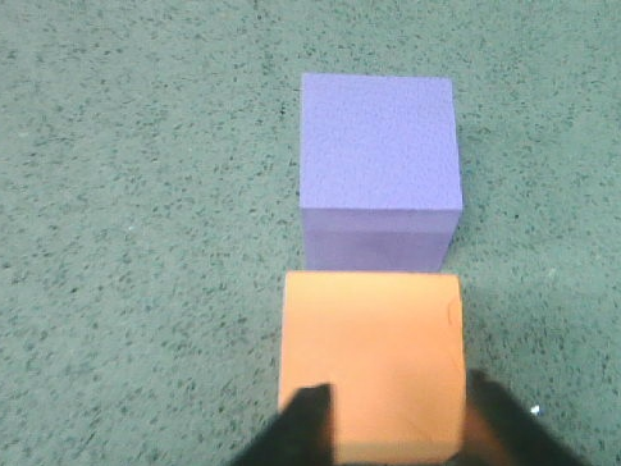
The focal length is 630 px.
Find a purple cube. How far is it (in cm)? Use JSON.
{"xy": [380, 195], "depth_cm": 23.5}
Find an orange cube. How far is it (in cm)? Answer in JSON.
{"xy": [378, 336], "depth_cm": 21.5}
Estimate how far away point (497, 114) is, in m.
0.329
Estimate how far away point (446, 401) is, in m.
0.209
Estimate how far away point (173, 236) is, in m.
0.286
